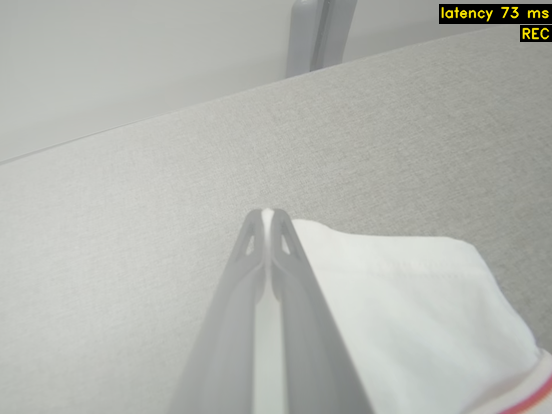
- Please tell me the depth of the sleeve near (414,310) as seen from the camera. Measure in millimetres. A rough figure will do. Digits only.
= 119
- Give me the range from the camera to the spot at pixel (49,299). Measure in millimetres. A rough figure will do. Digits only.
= 130
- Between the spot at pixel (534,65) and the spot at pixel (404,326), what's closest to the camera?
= spot at pixel (404,326)
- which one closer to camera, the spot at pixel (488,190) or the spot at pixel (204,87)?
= spot at pixel (488,190)
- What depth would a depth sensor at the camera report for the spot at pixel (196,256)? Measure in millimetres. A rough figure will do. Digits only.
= 136
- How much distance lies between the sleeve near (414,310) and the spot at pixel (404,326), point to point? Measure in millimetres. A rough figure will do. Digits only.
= 8
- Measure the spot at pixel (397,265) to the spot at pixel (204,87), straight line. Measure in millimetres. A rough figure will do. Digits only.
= 455
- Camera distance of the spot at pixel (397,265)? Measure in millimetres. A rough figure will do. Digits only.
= 127
